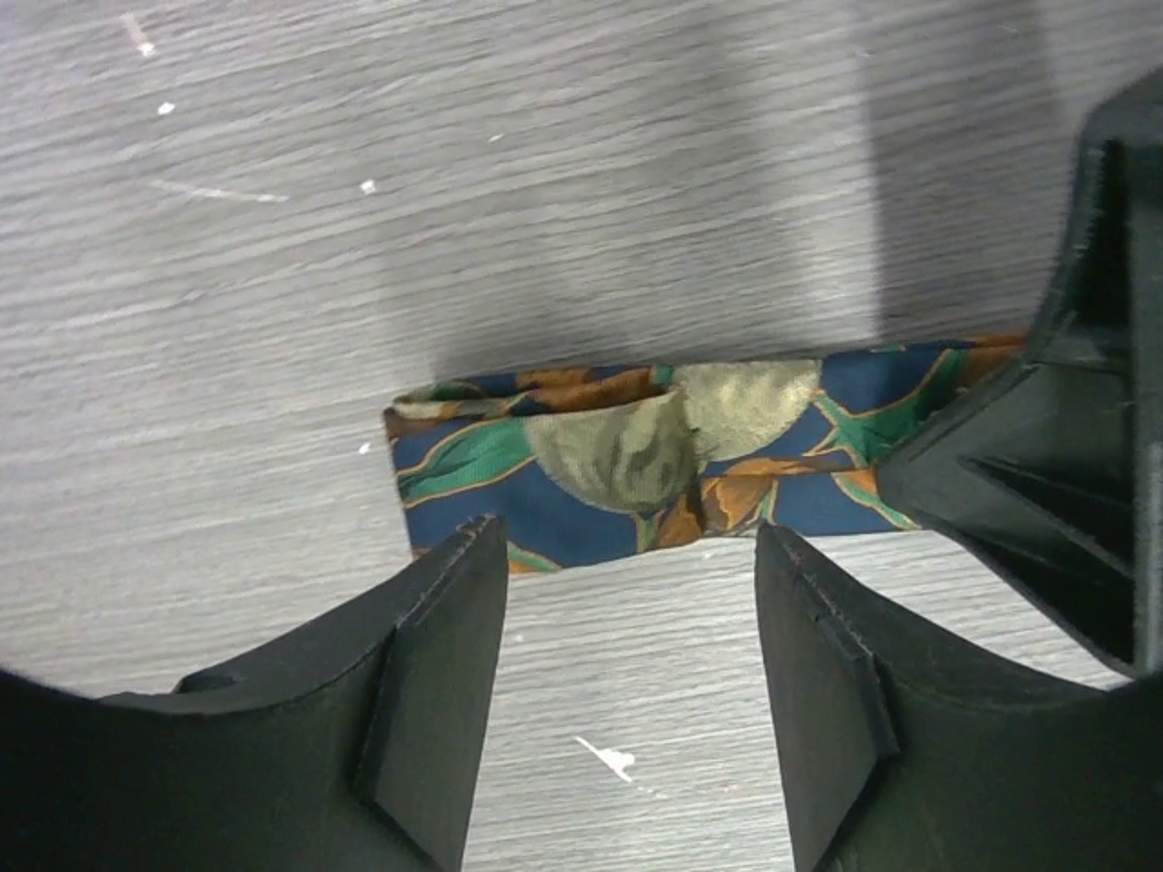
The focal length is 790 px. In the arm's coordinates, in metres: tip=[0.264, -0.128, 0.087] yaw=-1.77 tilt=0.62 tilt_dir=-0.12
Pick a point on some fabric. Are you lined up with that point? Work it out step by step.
Fabric: at (627, 462)
Where the gripper would land if it went straight down: (637, 485)
Error right in the image ≈ -0.002 m
Error up in the image ≈ 0.005 m
Image right, in the arm's axes = (cos(yaw), sin(yaw)) = (cos(-1.77), sin(-1.77)) = (-0.198, -0.980)
Image up, in the arm's axes = (-sin(yaw), cos(yaw)) = (0.980, -0.198)
Move = error right * image right + error up * image up = -0.002 * (-0.198, -0.980) + 0.005 * (0.980, -0.198) = (0.005, 0.001) m
New position = tip + move = (0.264, -0.128) + (0.005, 0.001) = (0.269, -0.127) m
Length of the move = sqrt(0.005^2 + 0.001^2) = 0.005 m
Lined up (within 0.02 m)? 0.005 < 0.02, so yes
